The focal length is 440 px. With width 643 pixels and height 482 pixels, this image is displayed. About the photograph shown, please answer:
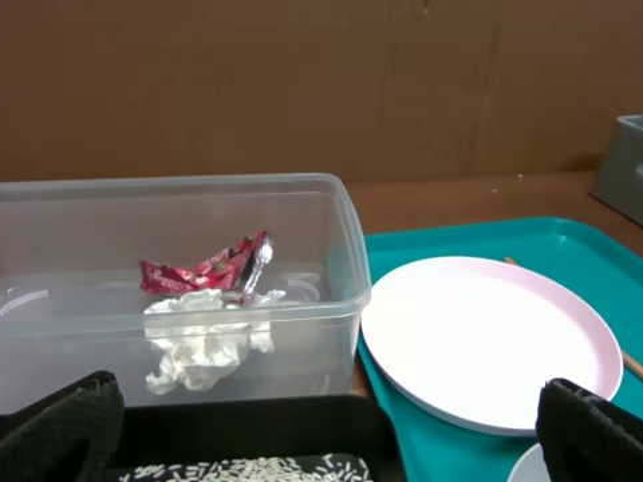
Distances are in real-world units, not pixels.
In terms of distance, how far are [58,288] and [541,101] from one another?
24.78 inches

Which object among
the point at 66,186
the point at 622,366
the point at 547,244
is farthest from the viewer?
the point at 547,244

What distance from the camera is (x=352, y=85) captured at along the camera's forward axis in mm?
553

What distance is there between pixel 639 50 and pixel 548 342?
50.4 centimetres

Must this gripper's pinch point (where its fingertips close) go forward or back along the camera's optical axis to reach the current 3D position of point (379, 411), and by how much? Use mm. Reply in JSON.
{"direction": "forward", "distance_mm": 143}

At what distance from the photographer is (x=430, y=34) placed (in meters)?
0.534

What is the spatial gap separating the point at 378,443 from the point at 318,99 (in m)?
0.432

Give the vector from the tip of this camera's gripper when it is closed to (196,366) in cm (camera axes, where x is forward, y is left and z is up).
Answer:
(14.3, 6.9, -3.4)

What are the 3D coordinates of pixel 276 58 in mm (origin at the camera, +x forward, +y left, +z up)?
(526, 54, 221)

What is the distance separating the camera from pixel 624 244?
47.2 centimetres

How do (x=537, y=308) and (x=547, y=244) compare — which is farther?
(x=547, y=244)

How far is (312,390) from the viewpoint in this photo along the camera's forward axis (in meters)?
0.262

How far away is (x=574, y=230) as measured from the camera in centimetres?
47.1

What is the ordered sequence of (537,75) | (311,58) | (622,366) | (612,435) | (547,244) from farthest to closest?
(537,75), (311,58), (547,244), (622,366), (612,435)

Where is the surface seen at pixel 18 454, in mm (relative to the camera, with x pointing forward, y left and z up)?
(66, 46, -32)

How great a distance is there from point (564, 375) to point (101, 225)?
37.7cm

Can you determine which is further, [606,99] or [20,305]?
[606,99]

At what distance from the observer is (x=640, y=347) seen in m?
0.329

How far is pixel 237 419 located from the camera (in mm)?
241

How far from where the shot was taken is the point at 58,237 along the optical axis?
369 mm

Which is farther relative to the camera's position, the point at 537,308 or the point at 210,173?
the point at 210,173

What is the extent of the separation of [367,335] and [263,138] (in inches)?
13.57

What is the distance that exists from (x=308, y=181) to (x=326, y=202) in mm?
23

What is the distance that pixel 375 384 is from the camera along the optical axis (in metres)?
0.294

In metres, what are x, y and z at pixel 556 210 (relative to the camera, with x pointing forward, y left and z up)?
(0.543, -0.299, 0.038)

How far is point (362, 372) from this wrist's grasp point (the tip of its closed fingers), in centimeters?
22.7

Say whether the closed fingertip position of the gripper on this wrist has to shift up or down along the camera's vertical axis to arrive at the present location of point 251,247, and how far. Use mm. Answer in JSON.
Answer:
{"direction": "up", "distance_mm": 30}
